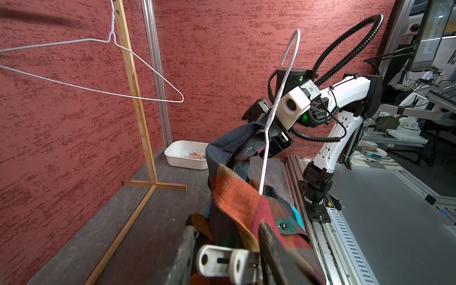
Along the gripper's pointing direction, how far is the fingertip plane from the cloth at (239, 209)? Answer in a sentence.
Counting only the direction the gripper points, the cloth at (239, 209) is ahead of the jaw tips by 2.0 cm.
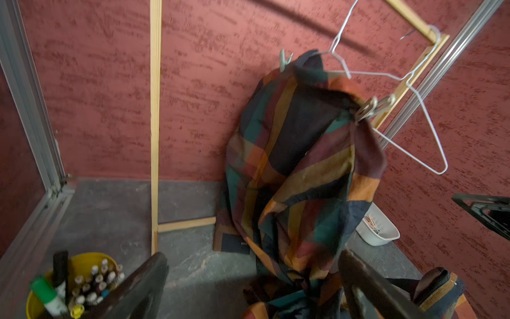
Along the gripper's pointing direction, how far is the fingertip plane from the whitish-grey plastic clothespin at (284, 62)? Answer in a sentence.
Counting only the direction the gripper points, the whitish-grey plastic clothespin at (284, 62) is ahead of the jaw tips by 41.9 cm.
